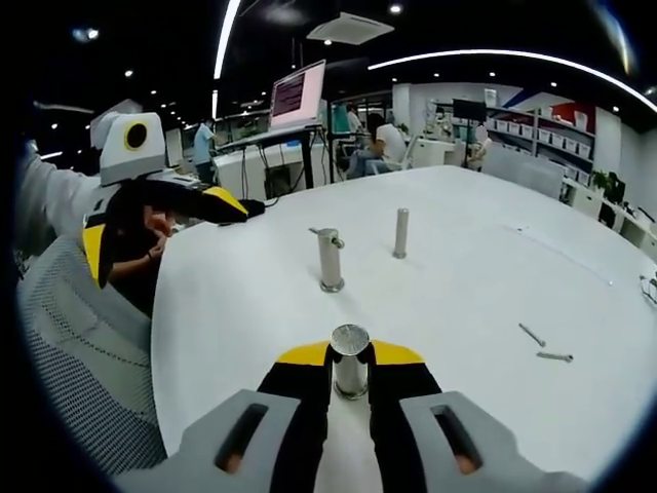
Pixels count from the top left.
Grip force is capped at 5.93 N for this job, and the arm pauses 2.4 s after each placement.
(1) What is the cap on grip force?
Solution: 5.93 N
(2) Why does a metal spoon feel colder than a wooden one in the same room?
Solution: Metal conducts heat away from your hand faster than wood does.
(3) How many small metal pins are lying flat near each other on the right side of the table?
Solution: There are two small metal pins lying there.
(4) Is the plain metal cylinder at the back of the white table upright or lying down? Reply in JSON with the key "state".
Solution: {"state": "upright"}
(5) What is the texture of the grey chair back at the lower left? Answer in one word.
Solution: Mesh
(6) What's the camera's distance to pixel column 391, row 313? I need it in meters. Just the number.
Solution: 0.192
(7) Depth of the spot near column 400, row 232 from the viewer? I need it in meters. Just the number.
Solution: 0.254
